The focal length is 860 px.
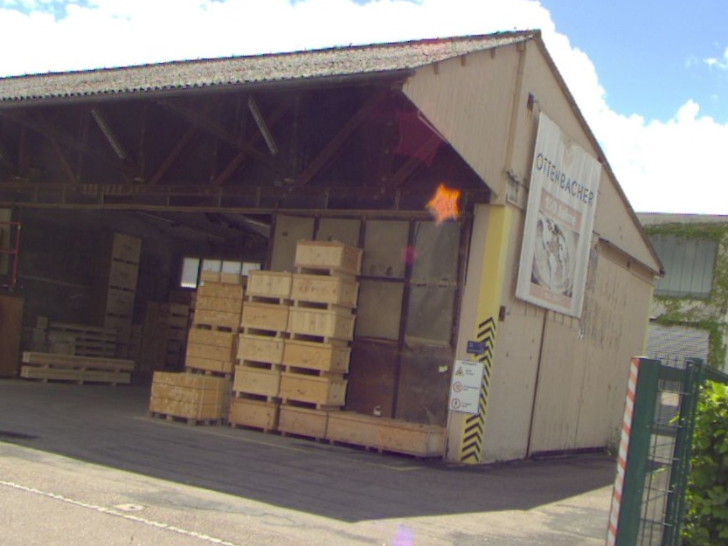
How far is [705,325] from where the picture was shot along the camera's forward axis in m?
39.2

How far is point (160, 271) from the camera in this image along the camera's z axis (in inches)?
1270

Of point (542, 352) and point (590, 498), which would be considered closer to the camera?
point (590, 498)

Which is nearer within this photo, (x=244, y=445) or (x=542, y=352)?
(x=244, y=445)

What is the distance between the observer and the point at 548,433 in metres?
17.1

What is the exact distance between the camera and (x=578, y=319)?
59.5ft

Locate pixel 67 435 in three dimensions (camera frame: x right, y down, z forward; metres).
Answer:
(-4.34, 2.30, 12.57)

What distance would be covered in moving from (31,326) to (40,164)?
16.0 ft

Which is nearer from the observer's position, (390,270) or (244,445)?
(244,445)

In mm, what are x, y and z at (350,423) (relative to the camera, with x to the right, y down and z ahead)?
(-251, 2582, 15208)

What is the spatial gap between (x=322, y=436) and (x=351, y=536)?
7.90m

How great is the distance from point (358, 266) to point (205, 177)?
196 inches

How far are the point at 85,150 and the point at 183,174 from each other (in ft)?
6.97

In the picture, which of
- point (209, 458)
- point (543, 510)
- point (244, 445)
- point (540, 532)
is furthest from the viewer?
point (244, 445)

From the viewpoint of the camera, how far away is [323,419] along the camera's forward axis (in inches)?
609

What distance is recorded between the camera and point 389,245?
1597 cm

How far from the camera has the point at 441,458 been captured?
15009 millimetres

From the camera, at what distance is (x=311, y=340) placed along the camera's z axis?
646 inches

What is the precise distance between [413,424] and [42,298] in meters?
17.1

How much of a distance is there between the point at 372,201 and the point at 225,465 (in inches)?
260

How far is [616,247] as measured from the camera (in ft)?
65.6

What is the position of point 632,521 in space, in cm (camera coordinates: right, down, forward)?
(171, 152, 530)

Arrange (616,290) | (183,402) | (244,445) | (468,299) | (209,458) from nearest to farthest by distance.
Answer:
(209,458) < (244,445) < (468,299) < (183,402) < (616,290)
